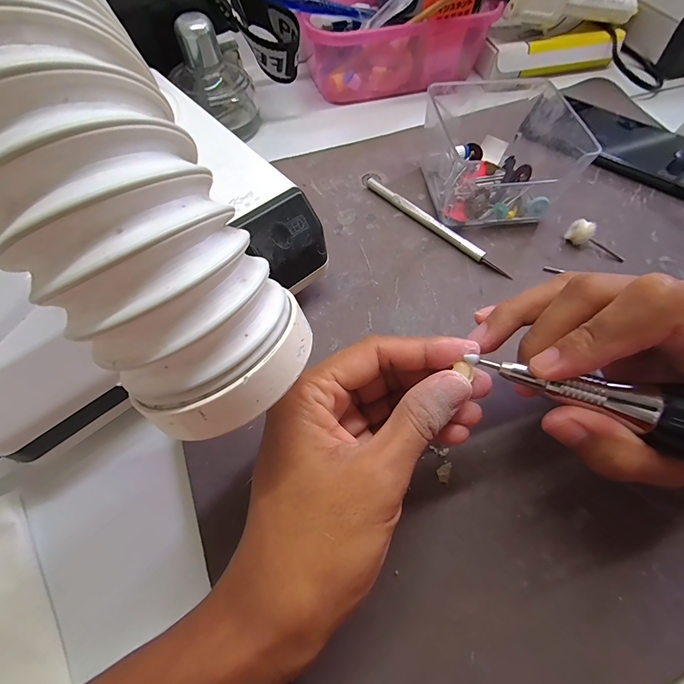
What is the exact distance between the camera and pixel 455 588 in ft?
0.53

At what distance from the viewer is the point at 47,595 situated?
161 mm

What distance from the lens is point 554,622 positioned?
0.16m

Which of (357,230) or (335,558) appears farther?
(357,230)

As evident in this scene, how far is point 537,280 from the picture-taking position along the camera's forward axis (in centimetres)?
24.9

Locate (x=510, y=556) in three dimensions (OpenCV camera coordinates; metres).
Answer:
(0.082, 0.105, 0.170)

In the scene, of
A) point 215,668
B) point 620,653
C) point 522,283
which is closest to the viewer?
point 215,668

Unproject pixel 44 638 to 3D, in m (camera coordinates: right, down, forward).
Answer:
(-0.129, 0.129, 0.152)

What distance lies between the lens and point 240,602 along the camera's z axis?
114 mm

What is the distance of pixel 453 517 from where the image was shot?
0.584ft

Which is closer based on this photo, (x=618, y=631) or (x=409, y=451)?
(x=409, y=451)

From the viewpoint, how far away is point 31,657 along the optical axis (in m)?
0.15

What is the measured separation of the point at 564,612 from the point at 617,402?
0.10 meters

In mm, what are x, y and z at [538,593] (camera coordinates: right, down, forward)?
(92, 118, 163)

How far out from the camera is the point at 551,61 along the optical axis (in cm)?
37.1

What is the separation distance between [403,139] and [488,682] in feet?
1.23

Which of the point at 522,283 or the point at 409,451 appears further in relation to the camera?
the point at 522,283

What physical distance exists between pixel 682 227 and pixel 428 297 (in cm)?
22.1

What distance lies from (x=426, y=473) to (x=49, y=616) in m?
0.19

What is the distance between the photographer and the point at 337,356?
0.15 m

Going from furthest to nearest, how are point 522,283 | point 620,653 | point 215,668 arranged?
point 522,283
point 620,653
point 215,668

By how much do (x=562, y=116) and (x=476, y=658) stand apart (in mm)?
338

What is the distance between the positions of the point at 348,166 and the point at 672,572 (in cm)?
33.9
